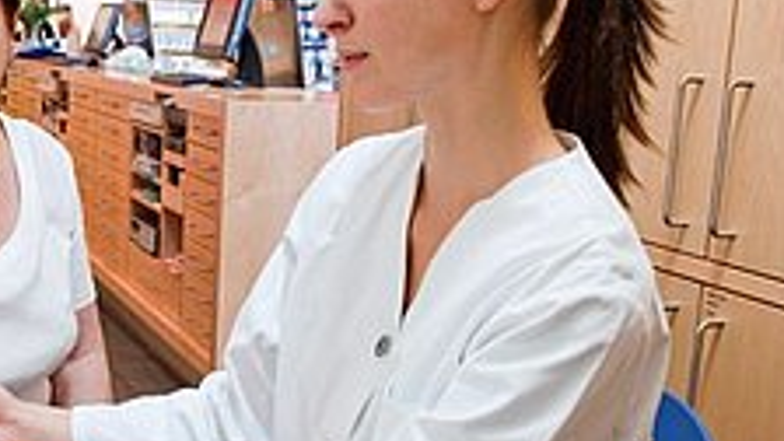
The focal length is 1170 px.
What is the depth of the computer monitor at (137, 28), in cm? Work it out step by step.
Endpoints: (142, 0), (149, 57)
True size ≈ 30.9 cm
Size in pixels = √((149 − 142)² + (57 − 0)²) = 57 px
Distance from the camera = focal length × true size / size in pixels = 1170 × 30.9 / 57 = 634.3 cm
